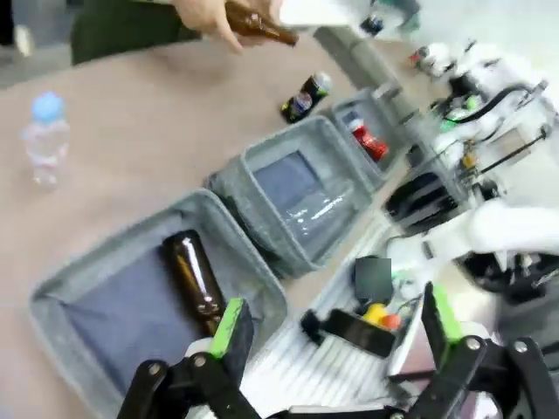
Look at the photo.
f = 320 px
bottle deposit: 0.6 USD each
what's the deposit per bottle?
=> 0.6 USD
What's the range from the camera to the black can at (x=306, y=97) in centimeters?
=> 65.8
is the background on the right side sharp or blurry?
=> blurry, and quite bright
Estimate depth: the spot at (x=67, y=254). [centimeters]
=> 34.7
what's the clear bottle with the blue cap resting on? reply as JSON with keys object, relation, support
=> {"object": "clear bottle with blue cap", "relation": "on", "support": "table"}
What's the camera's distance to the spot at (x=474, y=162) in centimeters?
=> 195.5
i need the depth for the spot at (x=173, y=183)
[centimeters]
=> 48.4
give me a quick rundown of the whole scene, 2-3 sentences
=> A gripper with green-tipped fingers is over a tan table holding grey fabric bins, one with a brown bottle in it and a smaller one with a red item. A dark can and a clear blue-capped bottle stand or lie on the table, and a person's hands hold another brown bottle at the top. The right side is a blurry, cluttered area with white and black equipment.
